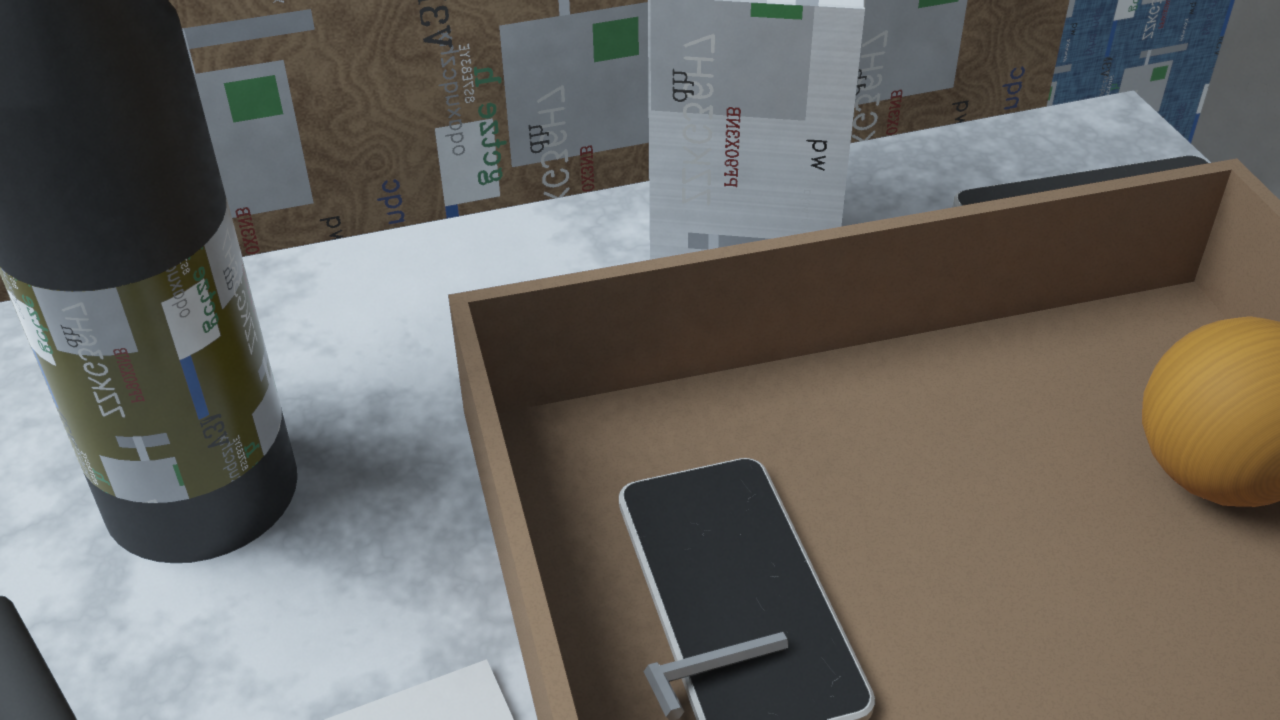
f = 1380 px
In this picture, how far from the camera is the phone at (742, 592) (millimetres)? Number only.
577
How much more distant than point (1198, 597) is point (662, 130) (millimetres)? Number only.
107
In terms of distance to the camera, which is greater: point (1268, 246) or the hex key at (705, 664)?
point (1268, 246)
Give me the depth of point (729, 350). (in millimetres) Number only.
681
